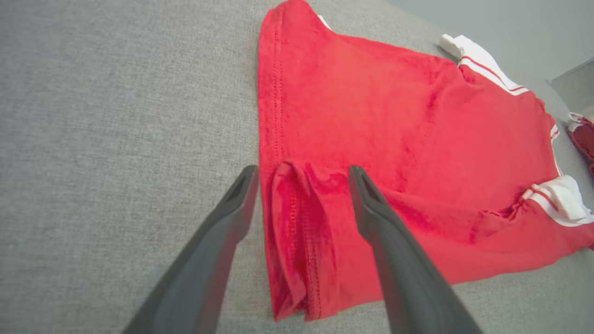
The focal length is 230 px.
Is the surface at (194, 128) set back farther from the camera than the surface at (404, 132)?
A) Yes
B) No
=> B) No
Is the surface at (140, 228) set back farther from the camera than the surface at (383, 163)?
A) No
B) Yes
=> A) No
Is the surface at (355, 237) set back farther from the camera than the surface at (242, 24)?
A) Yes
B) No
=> B) No
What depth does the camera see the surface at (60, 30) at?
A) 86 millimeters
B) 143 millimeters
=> B) 143 millimeters
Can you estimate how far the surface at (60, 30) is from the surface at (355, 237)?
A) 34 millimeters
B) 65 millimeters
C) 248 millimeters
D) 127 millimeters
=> C) 248 millimeters
